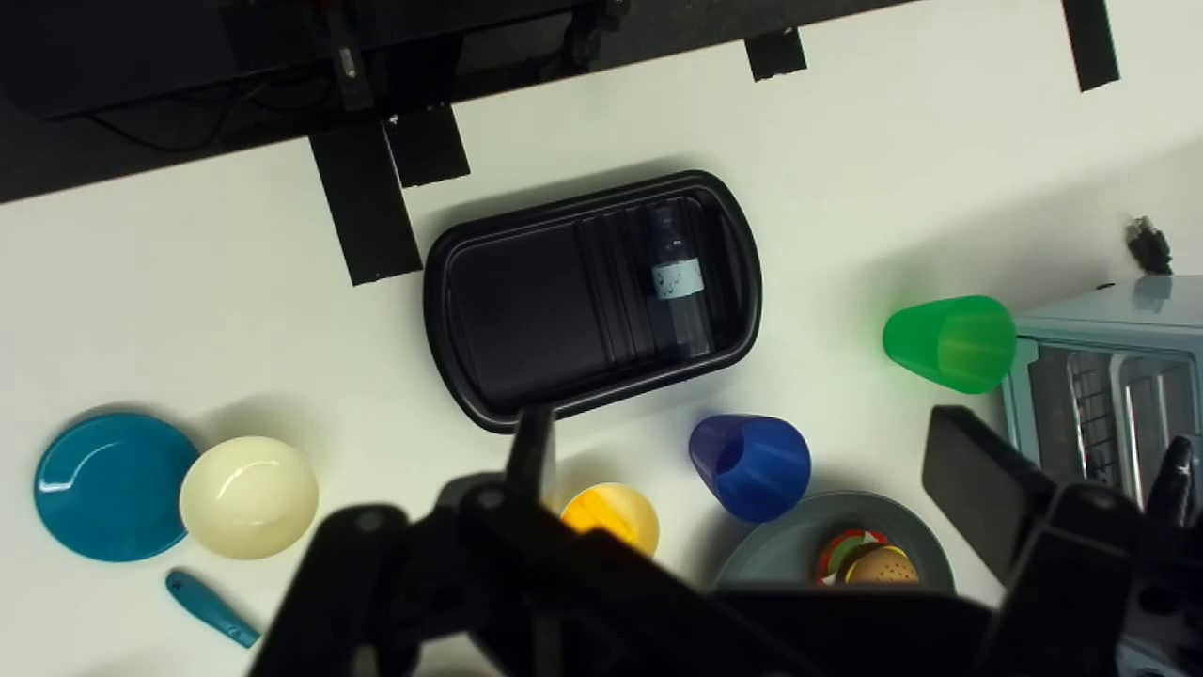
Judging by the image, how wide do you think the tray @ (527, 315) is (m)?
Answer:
0.154 metres.
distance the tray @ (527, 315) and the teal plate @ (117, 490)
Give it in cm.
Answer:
29.4 centimetres.
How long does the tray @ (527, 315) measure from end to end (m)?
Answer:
0.257 metres.
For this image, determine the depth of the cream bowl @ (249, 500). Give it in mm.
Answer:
469 millimetres.
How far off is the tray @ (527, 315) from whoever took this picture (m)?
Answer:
0.519 metres.
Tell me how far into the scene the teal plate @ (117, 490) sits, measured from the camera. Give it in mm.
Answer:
454 millimetres.
